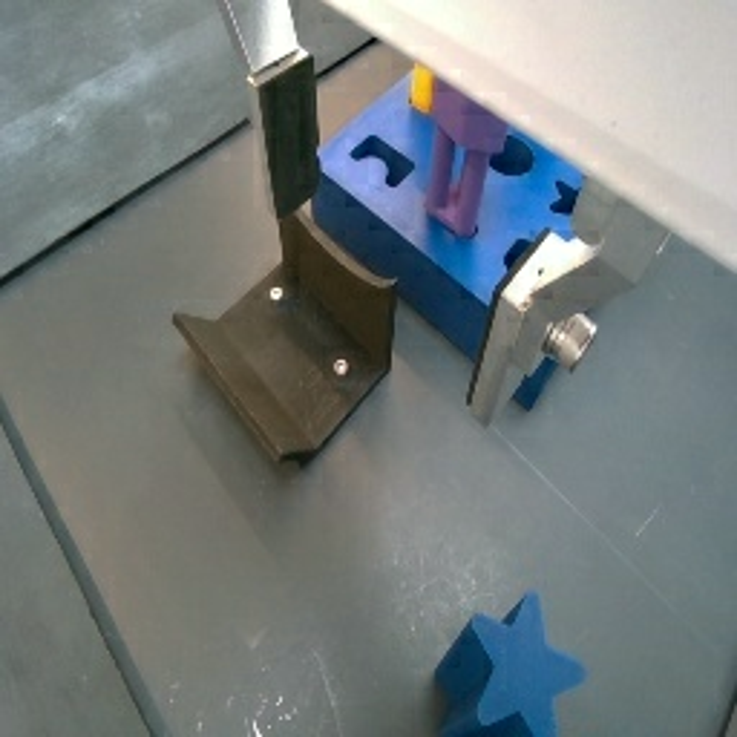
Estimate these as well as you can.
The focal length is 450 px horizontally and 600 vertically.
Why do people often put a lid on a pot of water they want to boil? A lid keeps the heat and steam in, so the water boils sooner.
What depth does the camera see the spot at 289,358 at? Approximately 340 mm.
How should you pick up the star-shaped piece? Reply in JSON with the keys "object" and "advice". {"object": "star-shaped piece", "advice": "Grip it by its sides, settling the fingers into the notches between the points so it doesn't twist, and lift it straight up."}
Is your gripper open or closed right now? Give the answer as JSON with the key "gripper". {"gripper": "open"}
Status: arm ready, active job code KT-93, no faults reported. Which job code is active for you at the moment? The active job code is KT-93.
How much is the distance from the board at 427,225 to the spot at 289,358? It's about 129 mm.
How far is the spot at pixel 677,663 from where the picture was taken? 258 mm or so.
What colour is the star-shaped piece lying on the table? Blue.
